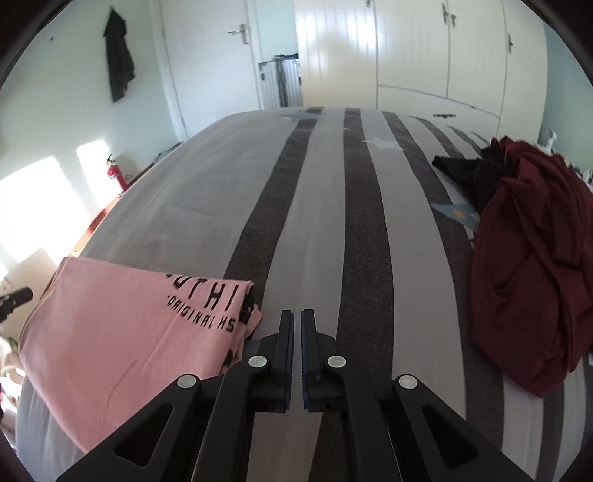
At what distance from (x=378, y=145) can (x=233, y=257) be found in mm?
352

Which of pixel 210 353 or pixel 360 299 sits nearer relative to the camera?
pixel 210 353

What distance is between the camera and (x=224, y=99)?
154.6 centimetres

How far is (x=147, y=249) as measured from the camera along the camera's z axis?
245mm

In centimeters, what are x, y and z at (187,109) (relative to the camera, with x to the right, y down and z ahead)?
(-102.4, -138.1, 163.0)

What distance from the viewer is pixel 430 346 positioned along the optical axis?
5.84 inches

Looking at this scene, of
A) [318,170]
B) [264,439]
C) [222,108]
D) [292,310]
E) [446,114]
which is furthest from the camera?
[222,108]

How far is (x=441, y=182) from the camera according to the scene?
0.295m

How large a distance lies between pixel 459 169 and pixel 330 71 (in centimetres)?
100.3

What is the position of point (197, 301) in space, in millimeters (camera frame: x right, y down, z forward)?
(-75, 33, 159)

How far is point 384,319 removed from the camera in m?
0.168

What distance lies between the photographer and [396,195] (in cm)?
27.5

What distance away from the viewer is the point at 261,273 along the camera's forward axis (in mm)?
207

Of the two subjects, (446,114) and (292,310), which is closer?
(292,310)

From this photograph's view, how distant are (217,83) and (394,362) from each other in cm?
213.5

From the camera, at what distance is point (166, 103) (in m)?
1.539

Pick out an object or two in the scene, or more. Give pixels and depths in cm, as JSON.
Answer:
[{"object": "pink shirt", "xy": [122, 334], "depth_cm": 13.7}]

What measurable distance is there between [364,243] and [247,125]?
498mm
